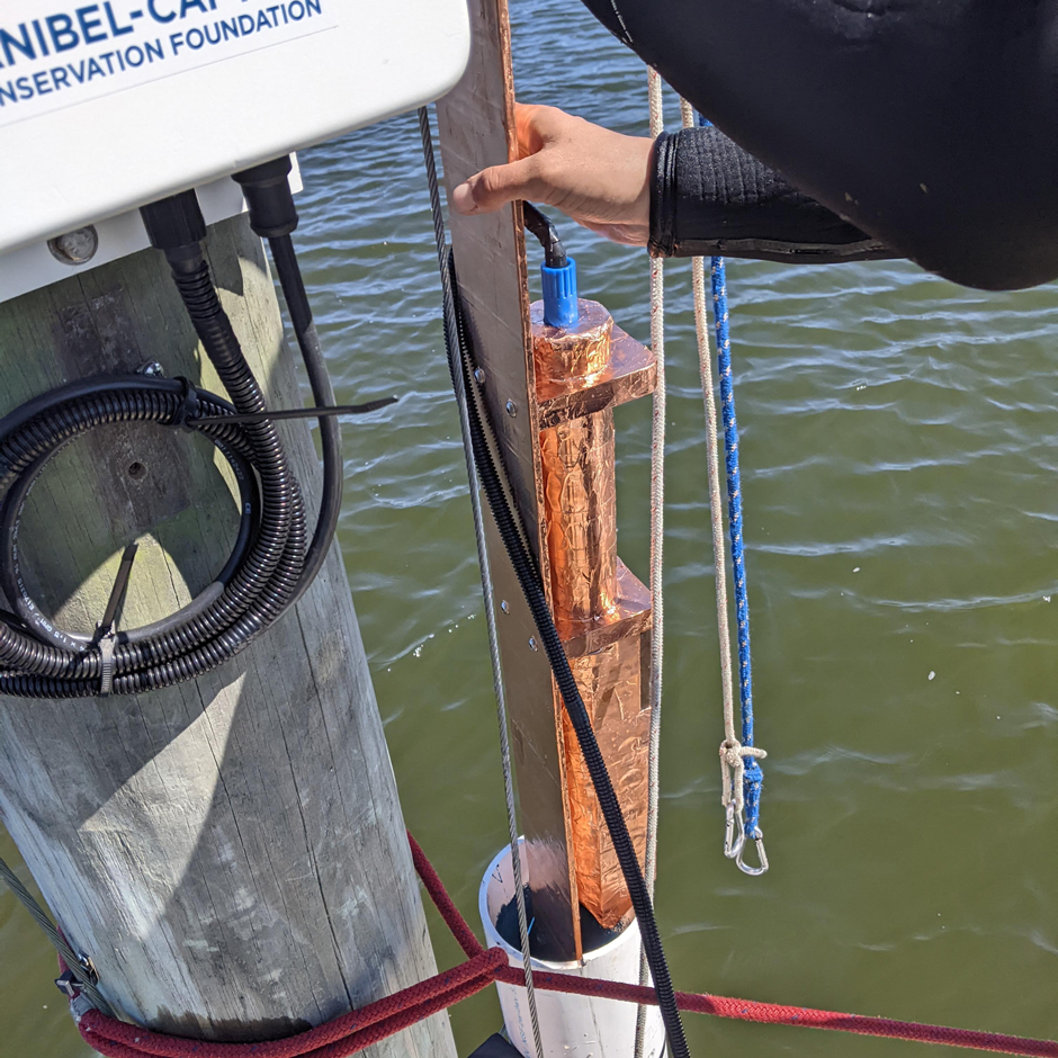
[request] Can you estimate how wide the blue plastic connector cap seen at (559, 295) actually is?
[reply] It measures about 0.9 inches.
[request] How long is the blue plastic connector cap seen at (559, 295) at its longest point?
[reply] Probably 2.0 inches.
[request] 3.3 inches: is the copper foil wrapped instrument seen at (593, 579) wider than that? (Y/N)
[reply] N
